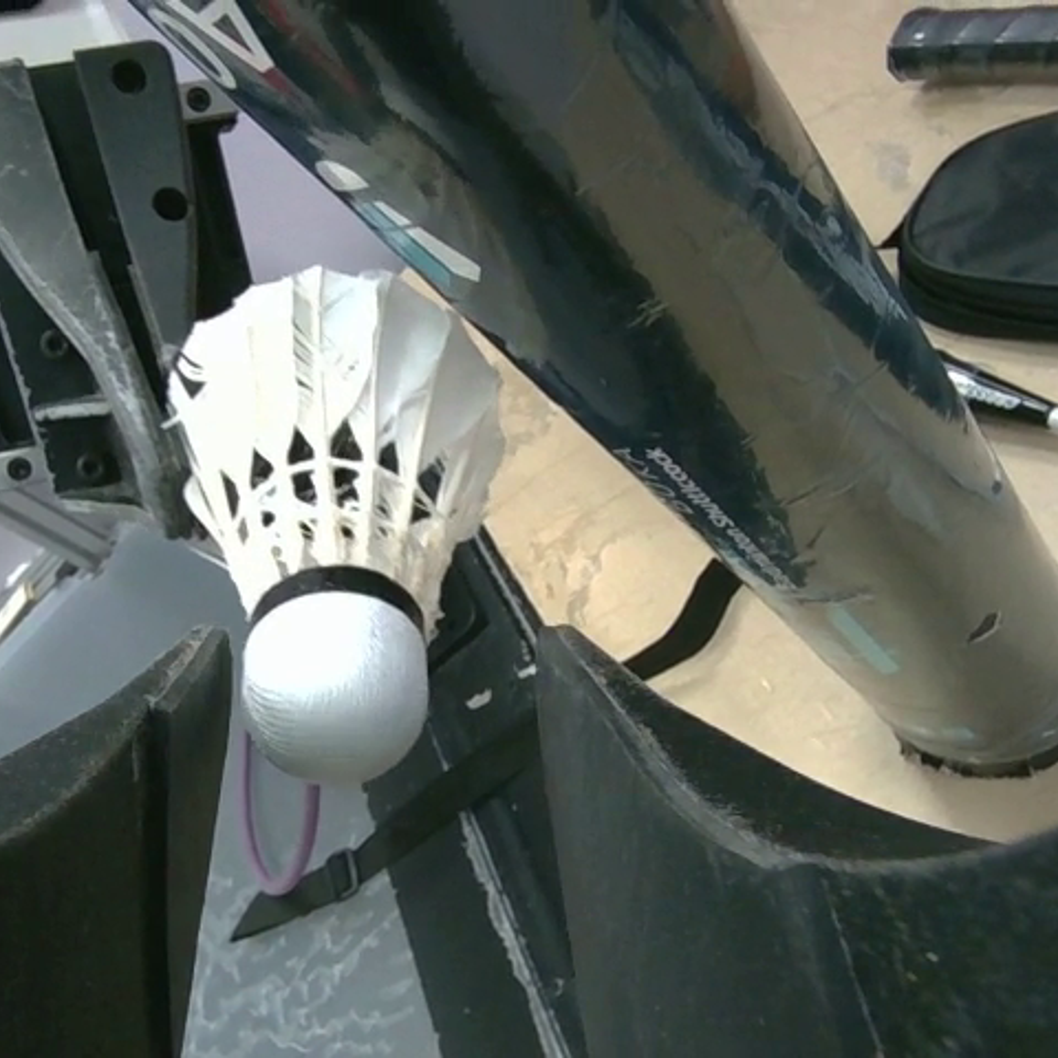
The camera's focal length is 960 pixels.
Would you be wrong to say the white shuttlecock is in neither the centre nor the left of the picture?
yes
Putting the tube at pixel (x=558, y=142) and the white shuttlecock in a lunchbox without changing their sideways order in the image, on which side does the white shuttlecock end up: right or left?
left
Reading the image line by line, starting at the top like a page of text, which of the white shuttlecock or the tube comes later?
the white shuttlecock
